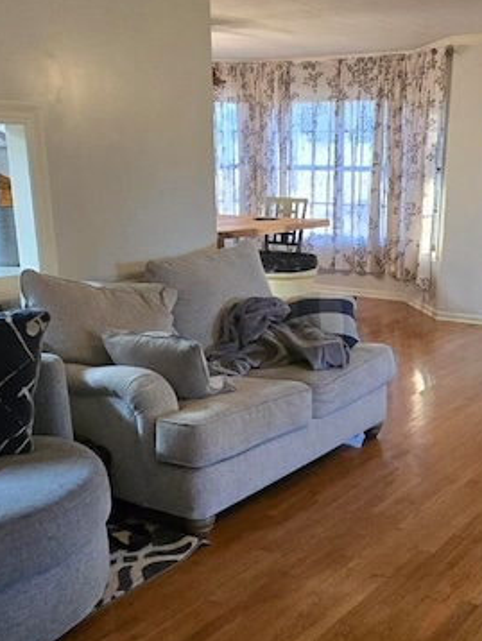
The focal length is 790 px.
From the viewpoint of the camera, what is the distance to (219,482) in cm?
297

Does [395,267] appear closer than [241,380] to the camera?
No

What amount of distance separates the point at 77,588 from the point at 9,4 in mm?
2321

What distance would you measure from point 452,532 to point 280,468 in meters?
0.78

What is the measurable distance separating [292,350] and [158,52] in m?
1.60

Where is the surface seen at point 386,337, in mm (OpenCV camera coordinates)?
(1204, 160, 6520)

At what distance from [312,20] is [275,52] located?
6.39 ft

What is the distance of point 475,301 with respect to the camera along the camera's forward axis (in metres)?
7.17

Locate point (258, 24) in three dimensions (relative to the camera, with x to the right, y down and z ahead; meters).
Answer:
(0.16, -2.18, 6.43)

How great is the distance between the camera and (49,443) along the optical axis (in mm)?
2658

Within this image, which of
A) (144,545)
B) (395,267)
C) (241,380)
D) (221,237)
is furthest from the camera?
(395,267)

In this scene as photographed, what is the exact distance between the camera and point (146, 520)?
313 centimetres

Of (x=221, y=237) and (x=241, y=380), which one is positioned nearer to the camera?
(x=241, y=380)

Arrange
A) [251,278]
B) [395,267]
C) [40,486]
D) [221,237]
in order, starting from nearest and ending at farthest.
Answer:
[40,486]
[251,278]
[221,237]
[395,267]

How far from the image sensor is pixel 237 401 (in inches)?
123

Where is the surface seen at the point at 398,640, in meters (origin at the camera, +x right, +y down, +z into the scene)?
(0.47, 0.96, 2.22)

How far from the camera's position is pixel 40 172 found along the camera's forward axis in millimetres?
3603

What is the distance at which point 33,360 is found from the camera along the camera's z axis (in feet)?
8.69

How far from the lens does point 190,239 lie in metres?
4.48

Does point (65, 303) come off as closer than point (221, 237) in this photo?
Yes

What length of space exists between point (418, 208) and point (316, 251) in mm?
1321

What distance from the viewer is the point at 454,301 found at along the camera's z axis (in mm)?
7303

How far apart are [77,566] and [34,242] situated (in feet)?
5.75
